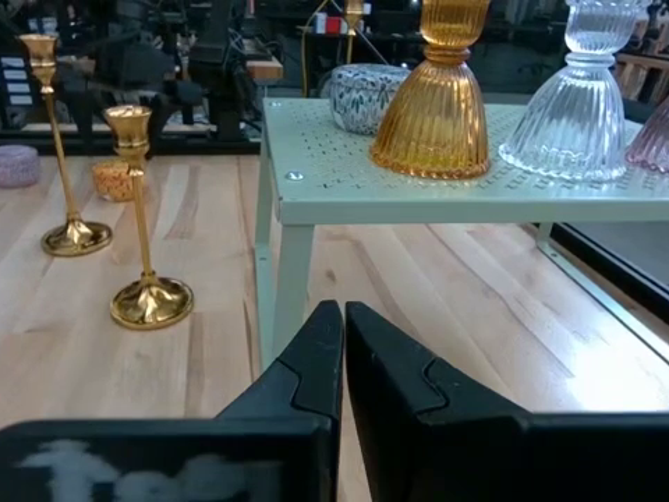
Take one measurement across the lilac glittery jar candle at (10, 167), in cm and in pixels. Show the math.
Real span ≈ 5.5 cm
Opposite edges: (10, 145), (10, 187)
Span in the image = 187 − 145 = 42 px
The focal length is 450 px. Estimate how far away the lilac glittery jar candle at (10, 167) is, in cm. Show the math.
Depth = focal length × real span ÷ span in the image = 450 × 5.5 ÷ 42 = 58.9 cm
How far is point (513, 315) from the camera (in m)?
0.390
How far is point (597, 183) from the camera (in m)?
0.243
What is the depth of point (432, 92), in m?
0.234
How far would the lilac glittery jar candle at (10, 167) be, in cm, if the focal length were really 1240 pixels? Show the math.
Depth = focal length × real span ÷ span in the image = 1240 × 5.5 ÷ 42 = 162.4 cm
